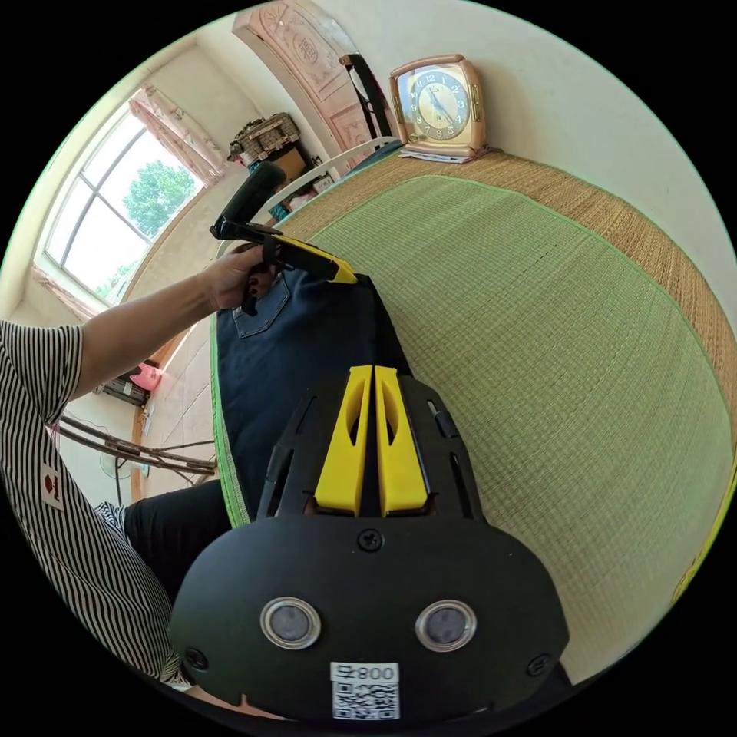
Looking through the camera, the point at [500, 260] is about 0.308 m away.
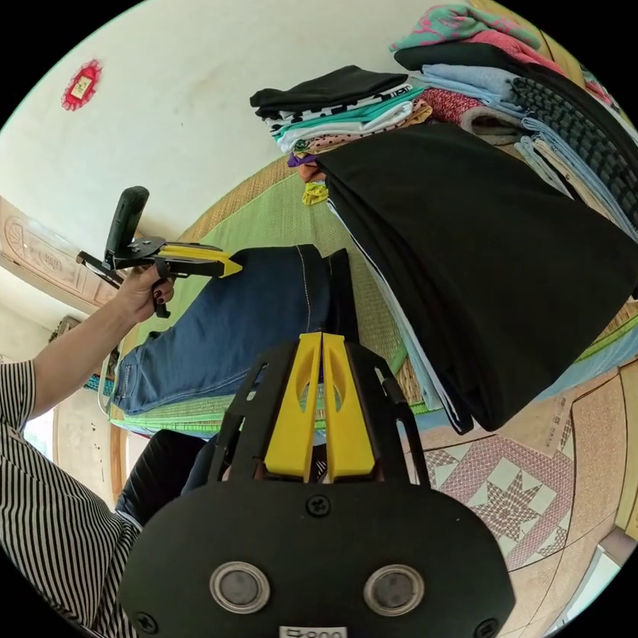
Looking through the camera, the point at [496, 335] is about 0.162 m away.
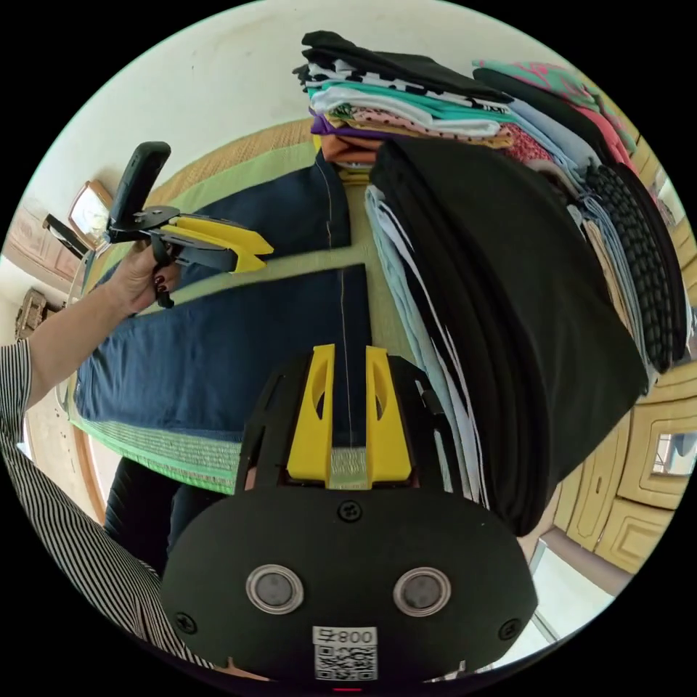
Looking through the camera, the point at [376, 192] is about 0.223 m away.
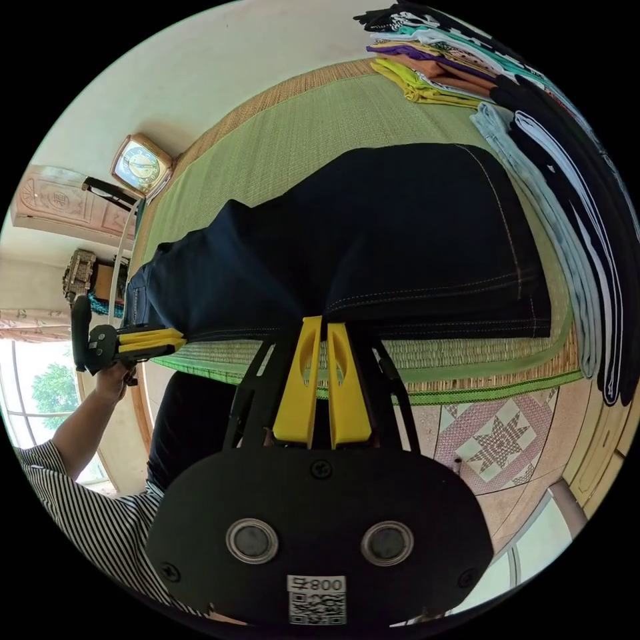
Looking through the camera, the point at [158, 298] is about 0.471 m away.
